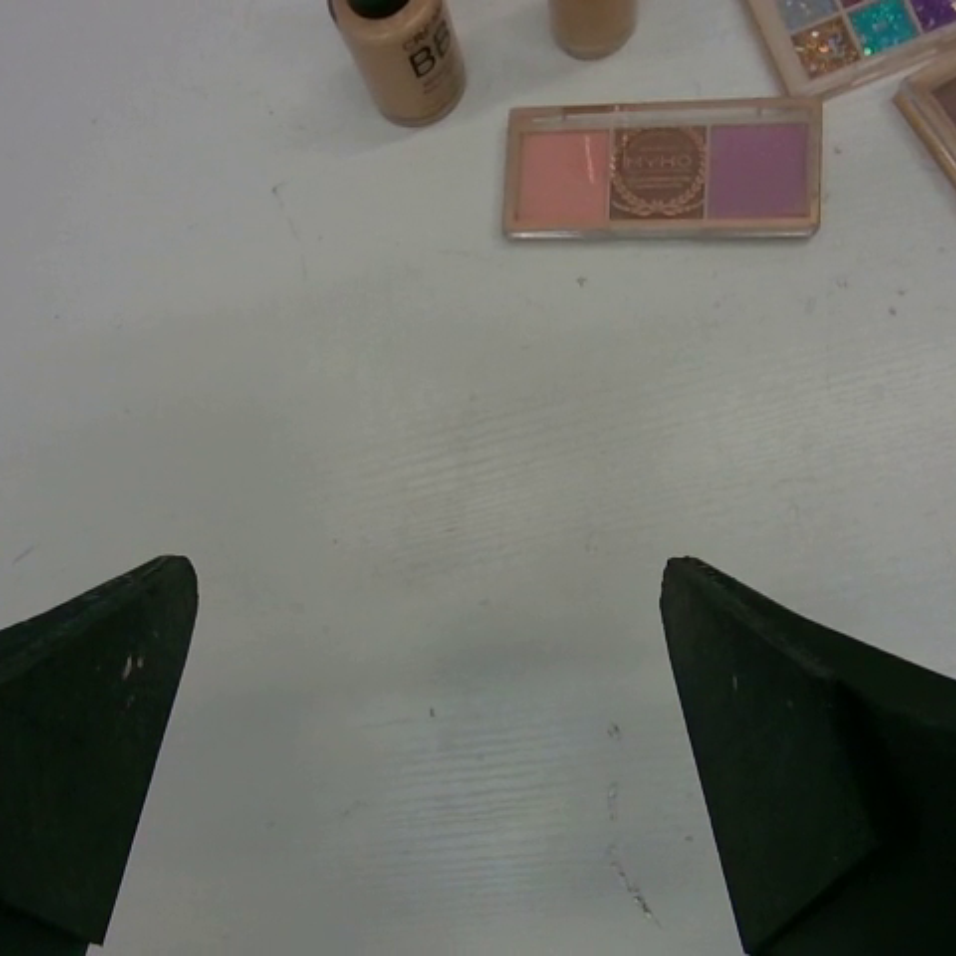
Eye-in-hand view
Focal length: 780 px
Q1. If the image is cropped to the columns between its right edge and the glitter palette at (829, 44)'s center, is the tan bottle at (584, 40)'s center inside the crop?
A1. no

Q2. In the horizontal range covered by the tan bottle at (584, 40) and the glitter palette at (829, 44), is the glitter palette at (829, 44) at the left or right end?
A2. right

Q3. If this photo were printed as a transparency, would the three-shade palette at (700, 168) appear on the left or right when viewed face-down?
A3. left

